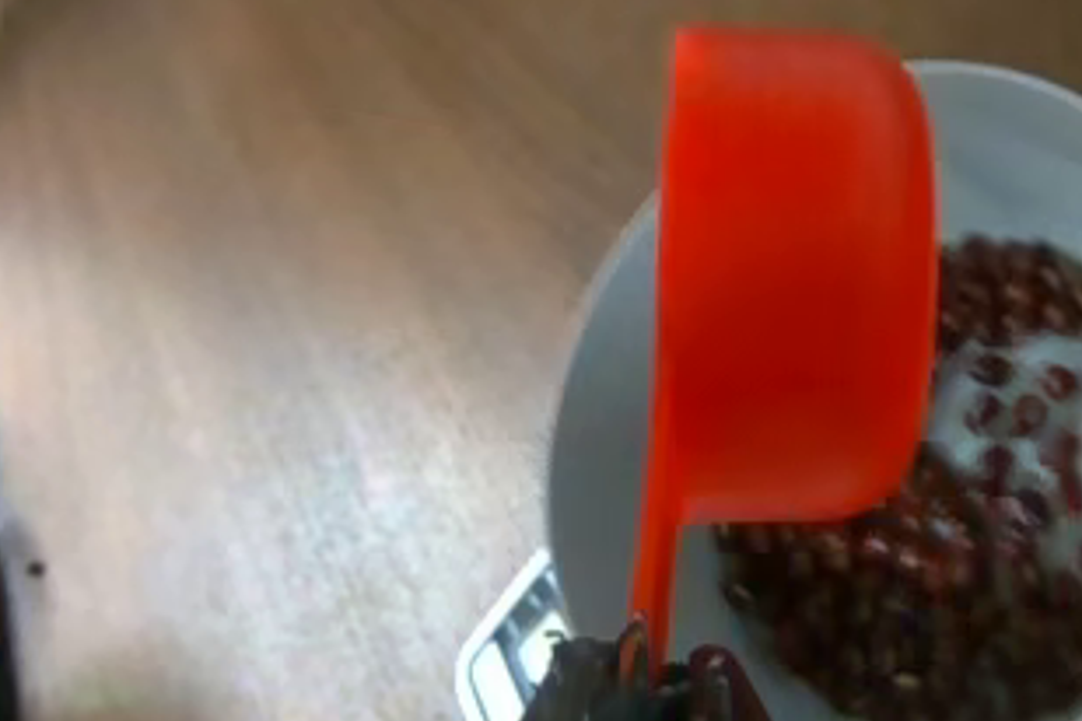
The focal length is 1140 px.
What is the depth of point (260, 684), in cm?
37.7
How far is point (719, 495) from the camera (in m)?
0.11
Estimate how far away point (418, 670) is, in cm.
33.4
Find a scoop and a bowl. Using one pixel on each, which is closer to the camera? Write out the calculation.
Scoop: at (796, 271), depth ≈ 10.3 cm
Bowl: at (1045, 169), depth ≈ 19.2 cm
Depths: 10.3 < 19.2
Closer: scoop
